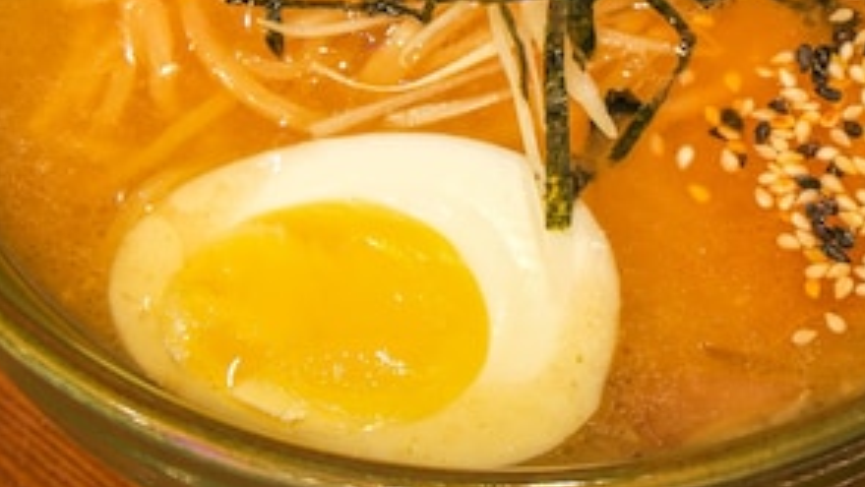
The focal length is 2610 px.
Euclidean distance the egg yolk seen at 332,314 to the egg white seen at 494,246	2.1 centimetres
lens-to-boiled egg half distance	30.2 centimetres
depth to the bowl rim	26.4 centimetres
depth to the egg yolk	30.0 centimetres
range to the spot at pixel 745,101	32.6 centimetres
